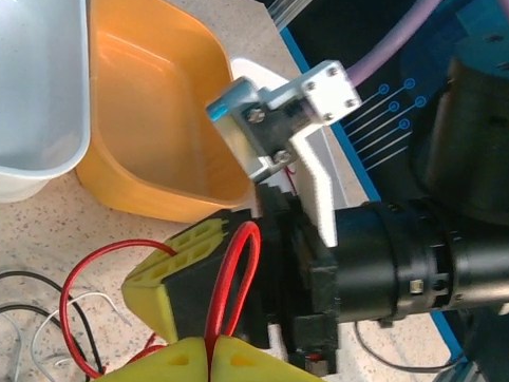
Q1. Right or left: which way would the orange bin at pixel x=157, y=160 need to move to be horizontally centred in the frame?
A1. right

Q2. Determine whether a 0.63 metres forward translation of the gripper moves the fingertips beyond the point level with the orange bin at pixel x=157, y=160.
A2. Yes

